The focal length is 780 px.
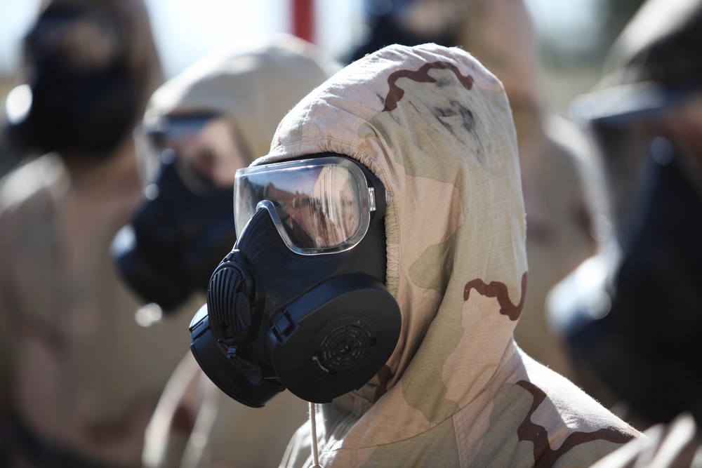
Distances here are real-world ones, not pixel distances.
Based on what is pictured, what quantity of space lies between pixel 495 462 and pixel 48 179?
4.14m

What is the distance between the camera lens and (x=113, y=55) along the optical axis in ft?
15.1

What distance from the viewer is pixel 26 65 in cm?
473

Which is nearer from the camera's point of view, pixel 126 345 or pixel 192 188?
pixel 192 188

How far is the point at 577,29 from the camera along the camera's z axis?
15422 millimetres

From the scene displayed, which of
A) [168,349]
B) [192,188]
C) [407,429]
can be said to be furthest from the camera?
[168,349]

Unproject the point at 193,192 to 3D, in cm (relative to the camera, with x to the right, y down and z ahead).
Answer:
(-61, -16, 301)

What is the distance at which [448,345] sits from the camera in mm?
1711

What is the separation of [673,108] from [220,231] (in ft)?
5.56

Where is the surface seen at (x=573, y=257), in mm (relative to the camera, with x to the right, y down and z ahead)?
(1107, 119, 3891)

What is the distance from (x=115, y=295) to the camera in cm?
433

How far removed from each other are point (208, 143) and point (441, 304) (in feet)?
5.22

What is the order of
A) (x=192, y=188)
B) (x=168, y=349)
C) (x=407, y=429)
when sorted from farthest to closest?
1. (x=168, y=349)
2. (x=192, y=188)
3. (x=407, y=429)

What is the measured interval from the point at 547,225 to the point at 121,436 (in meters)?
2.47

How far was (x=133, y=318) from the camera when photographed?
14.0 feet

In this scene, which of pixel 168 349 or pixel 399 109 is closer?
pixel 399 109

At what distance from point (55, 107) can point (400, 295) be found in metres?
3.41

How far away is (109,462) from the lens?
406cm

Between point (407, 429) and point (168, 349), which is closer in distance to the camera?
point (407, 429)

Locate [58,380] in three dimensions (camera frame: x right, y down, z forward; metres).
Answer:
(-1.64, 0.82, 4.38)

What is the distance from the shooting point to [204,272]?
2883mm

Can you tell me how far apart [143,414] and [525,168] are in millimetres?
2384

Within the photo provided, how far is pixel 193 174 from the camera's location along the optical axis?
306 centimetres
